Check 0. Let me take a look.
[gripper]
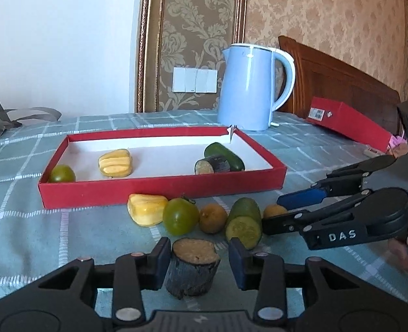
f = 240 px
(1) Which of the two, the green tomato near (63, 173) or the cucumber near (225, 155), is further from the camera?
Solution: The cucumber.
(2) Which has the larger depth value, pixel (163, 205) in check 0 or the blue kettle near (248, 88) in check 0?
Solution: The blue kettle near (248, 88) in check 0.
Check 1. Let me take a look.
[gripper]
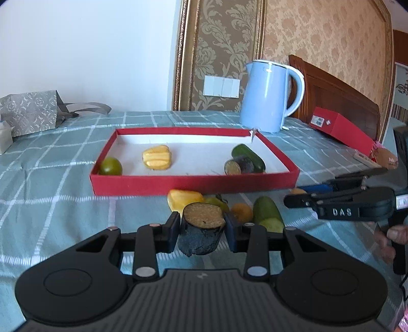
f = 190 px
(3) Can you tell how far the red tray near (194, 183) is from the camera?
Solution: 245 mm.
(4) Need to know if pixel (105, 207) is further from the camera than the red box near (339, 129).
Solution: Nope.
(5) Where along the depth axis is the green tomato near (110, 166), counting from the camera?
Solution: 245 mm.
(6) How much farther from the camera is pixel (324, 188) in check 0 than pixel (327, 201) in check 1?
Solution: 67 mm.
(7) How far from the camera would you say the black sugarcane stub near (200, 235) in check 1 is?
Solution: 127 mm.
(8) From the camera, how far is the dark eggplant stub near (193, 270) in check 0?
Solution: 130 mm.
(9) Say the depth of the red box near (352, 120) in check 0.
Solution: 674 mm.
